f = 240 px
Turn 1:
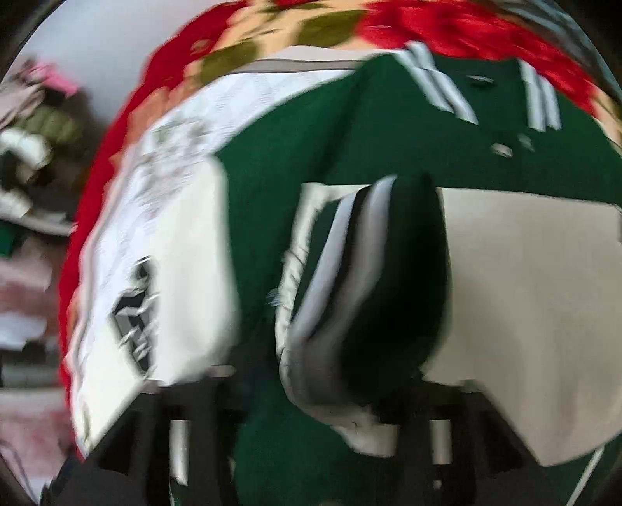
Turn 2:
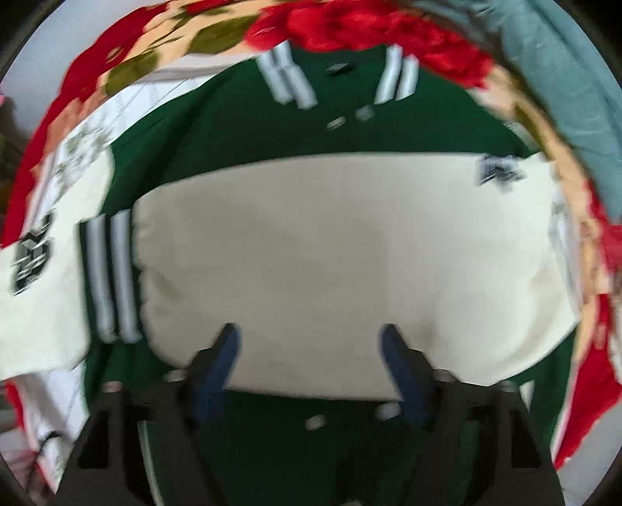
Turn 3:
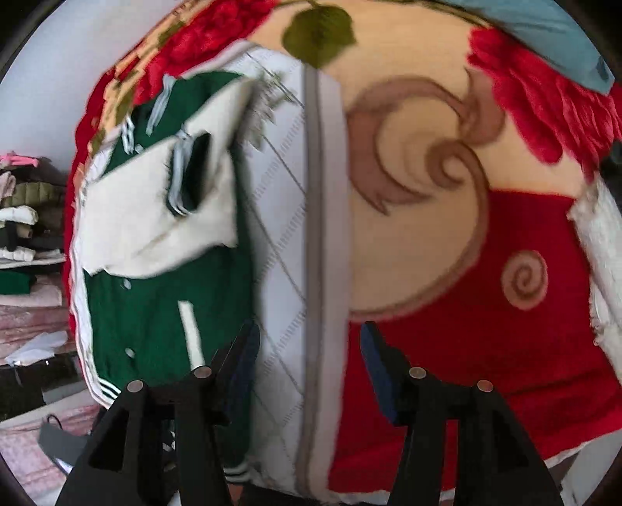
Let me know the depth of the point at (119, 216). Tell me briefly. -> Depth: 293 mm.
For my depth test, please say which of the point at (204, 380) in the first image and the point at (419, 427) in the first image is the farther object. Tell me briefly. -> The point at (204, 380) in the first image is further away.
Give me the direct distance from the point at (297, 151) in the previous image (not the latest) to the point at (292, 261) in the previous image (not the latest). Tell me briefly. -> Estimated: 75 mm.
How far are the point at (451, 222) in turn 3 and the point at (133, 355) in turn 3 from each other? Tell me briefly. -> About 484 mm apart.
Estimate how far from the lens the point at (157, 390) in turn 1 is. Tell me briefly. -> 61 mm.
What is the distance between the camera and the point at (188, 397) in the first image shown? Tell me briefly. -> Estimated at 61 mm.
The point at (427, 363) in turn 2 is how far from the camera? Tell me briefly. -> About 75 mm from the camera.
